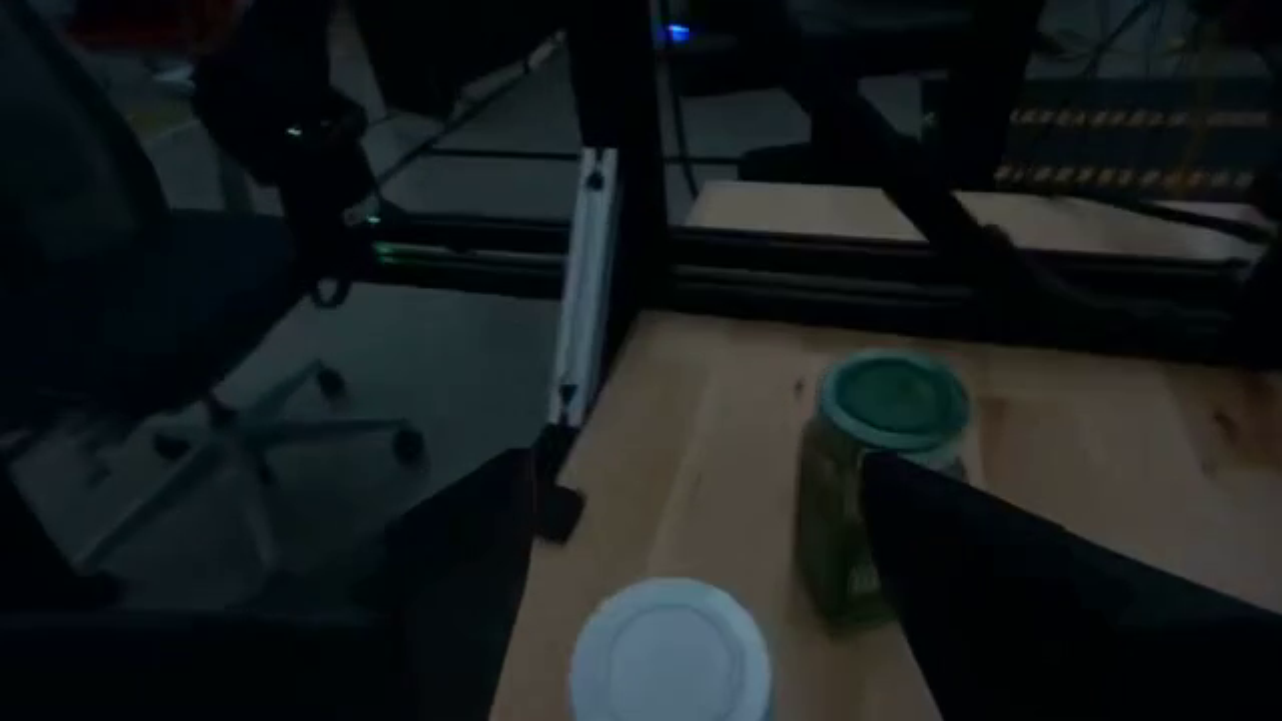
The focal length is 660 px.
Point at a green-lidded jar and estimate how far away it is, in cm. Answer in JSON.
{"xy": [892, 409], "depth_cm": 19.2}
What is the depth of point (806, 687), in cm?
23.6
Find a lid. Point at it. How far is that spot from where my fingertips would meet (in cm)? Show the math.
Where the fingertips would meet: pixel (710, 475), depth ≈ 10.9 cm
Lid: pixel (670, 663), depth ≈ 14.1 cm
Ahead = object depth - fingertip depth = 14.1 - 10.9 = 3.2 cm
Right of the fingertips ≈ -0.6 cm
Down from the fingertips ≈ 4.6 cm
Total distance = sqrt(ahead^2 + right^2 + down^2) = sqrt(3.2^2 + (-0.6)^2 + 4.6^2) = 5.6 cm
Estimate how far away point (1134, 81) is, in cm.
257.9
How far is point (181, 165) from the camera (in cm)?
276.1
